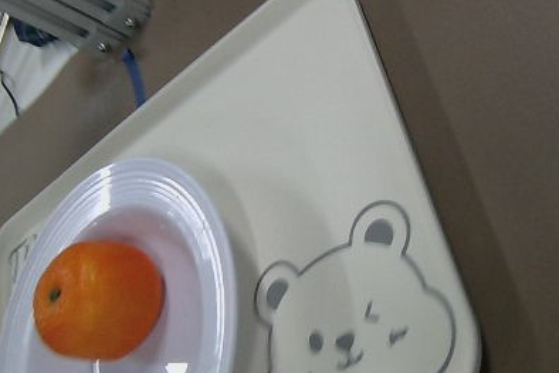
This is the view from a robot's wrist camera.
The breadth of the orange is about 7.2cm.
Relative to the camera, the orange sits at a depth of 37.1cm.
